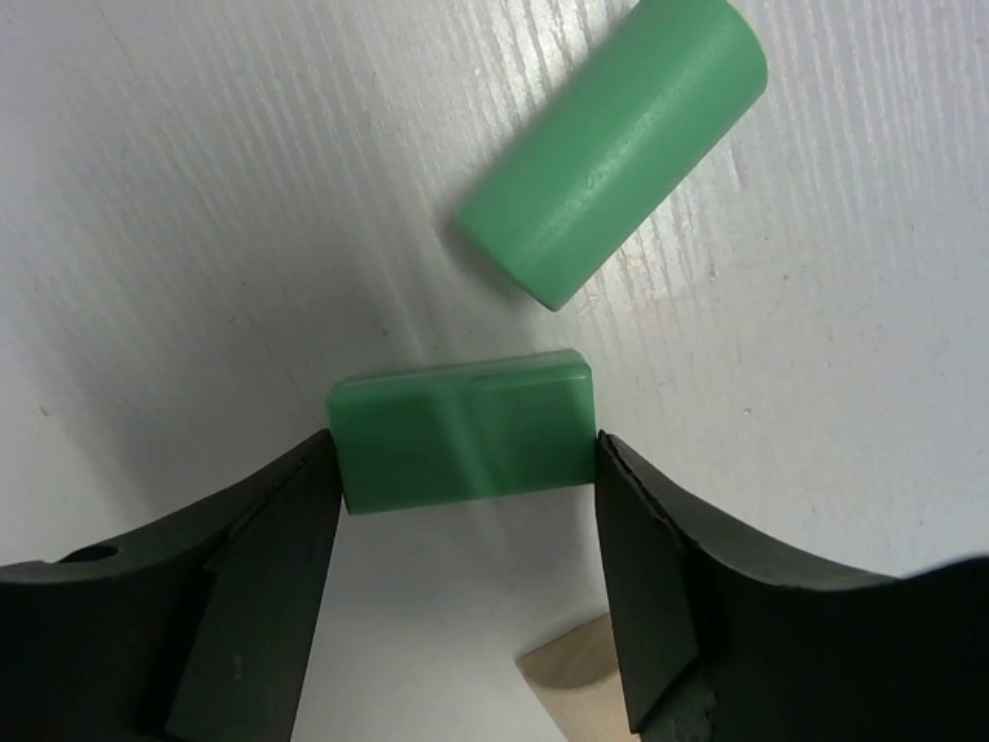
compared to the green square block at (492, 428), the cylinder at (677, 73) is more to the right in this shot.
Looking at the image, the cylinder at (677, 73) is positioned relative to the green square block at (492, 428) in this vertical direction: up.
